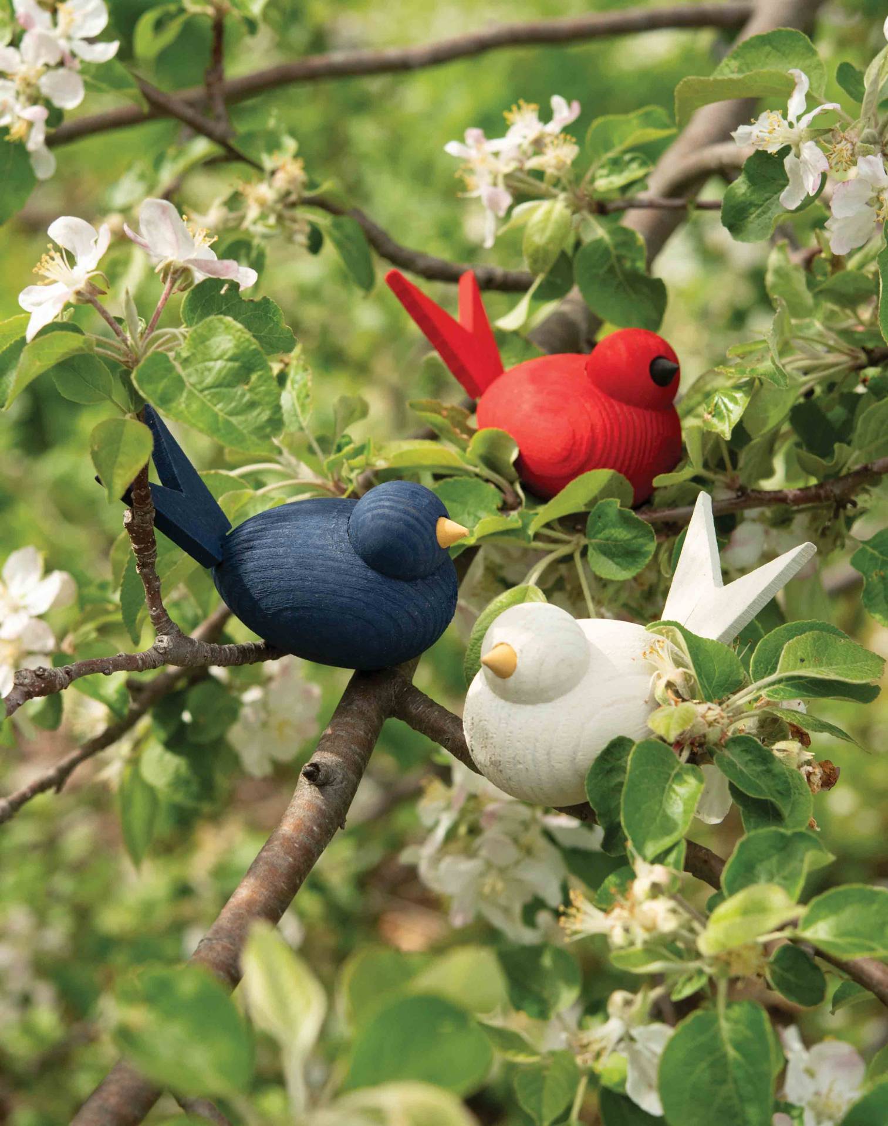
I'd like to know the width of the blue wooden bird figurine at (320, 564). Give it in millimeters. 55 mm
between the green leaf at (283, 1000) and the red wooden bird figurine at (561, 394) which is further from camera the red wooden bird figurine
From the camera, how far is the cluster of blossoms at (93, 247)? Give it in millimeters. 536 mm
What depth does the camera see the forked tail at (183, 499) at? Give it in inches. 23.1 in
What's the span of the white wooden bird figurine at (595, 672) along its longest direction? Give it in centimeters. 12.7 cm
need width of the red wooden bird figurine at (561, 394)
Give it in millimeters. 68 mm
